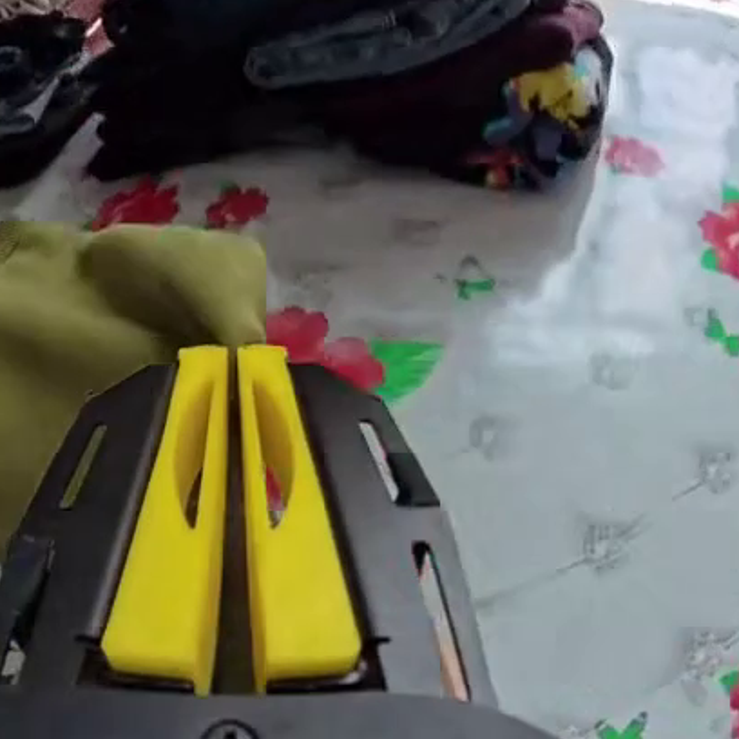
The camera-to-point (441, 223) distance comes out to 58.3 centimetres.
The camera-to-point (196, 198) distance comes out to 66.8 centimetres.
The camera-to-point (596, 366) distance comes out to 47.1 centimetres.
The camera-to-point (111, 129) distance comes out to 66.4 centimetres.
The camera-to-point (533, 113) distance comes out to 51.7 centimetres.
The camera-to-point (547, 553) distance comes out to 39.1 centimetres.
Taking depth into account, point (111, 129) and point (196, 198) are 19.6 centimetres apart.
